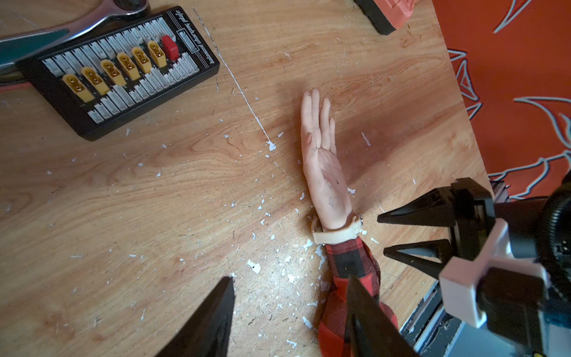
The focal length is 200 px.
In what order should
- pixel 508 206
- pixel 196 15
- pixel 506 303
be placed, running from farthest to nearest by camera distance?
pixel 196 15 > pixel 508 206 > pixel 506 303

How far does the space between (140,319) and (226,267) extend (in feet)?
0.273

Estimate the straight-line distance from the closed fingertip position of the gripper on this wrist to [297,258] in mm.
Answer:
177

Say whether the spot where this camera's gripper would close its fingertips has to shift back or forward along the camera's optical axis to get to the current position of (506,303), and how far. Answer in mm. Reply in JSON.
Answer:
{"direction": "forward", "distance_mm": 39}

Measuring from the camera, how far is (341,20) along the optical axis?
1.126 ft

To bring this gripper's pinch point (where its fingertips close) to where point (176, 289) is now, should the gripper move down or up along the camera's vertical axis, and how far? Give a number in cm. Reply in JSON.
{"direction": "down", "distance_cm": 5.9}

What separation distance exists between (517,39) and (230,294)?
760 millimetres

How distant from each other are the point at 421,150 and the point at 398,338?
0.431 metres

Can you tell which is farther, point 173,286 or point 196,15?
point 196,15

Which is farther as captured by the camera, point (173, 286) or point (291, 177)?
point (291, 177)

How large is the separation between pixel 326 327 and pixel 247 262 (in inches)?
4.96

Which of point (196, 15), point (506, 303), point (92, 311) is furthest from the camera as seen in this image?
point (196, 15)

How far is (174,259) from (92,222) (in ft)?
0.249

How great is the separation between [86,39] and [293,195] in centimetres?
24.9

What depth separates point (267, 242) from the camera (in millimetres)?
247

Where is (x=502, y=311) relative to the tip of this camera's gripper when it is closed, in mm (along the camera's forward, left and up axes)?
(41, -146, -39)

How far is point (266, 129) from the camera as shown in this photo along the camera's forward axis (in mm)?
261

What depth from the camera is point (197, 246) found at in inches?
8.37

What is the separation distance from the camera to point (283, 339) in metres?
0.244

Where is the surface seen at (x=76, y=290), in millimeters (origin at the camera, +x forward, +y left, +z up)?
(169, 180, -93)

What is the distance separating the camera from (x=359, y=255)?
25.3cm

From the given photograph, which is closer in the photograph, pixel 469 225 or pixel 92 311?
pixel 92 311

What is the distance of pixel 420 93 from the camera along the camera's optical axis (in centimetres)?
42.6

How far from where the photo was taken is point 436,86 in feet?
1.507

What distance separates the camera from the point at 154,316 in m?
0.191

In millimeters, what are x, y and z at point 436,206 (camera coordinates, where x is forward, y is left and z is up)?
(236, -174, -37)

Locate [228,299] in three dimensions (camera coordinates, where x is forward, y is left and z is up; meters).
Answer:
(0.089, 0.027, -0.053)
